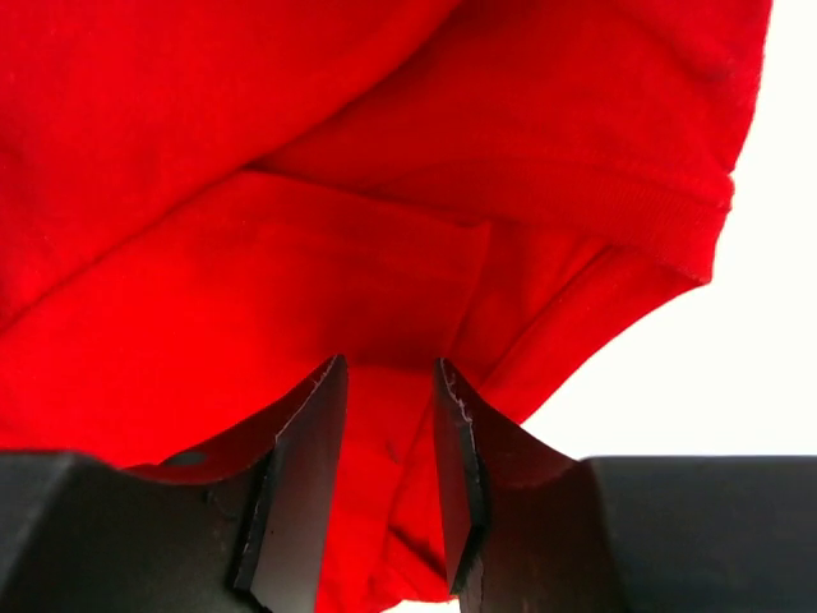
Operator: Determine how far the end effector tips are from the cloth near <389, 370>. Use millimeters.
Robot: roughly 8 millimeters
